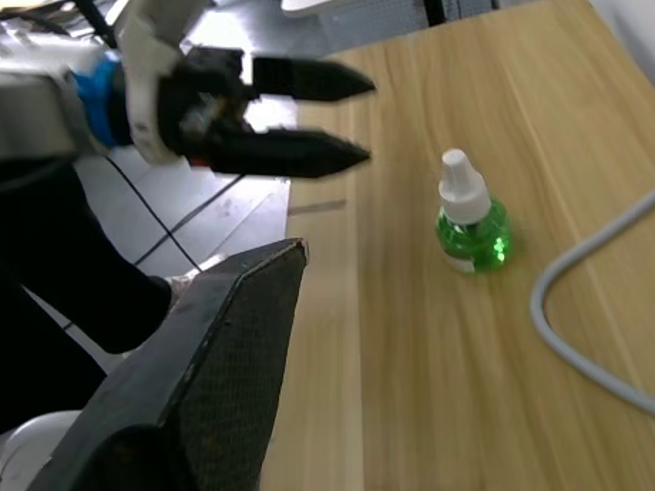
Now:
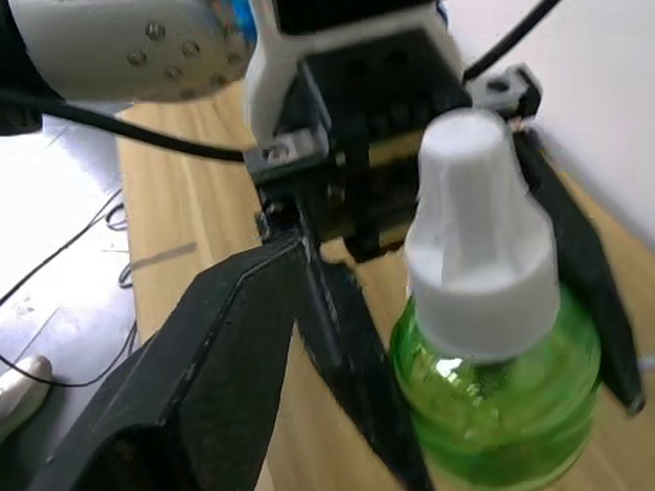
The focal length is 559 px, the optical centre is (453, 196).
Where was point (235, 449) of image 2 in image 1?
on the gripper
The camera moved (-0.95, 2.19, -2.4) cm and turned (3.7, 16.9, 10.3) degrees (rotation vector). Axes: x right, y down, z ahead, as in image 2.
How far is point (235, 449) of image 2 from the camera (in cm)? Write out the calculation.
Match in image 1: it moves with the camera, so can't triangulate
Estimated depth ≈ 6.9 cm
